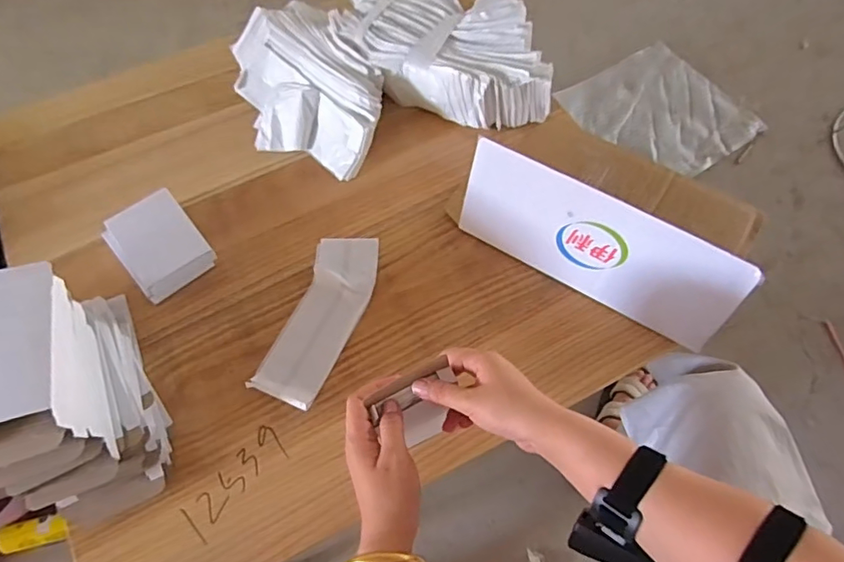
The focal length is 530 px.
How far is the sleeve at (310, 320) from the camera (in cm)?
63.8
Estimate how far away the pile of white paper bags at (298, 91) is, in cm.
75.8
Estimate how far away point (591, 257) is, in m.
0.595
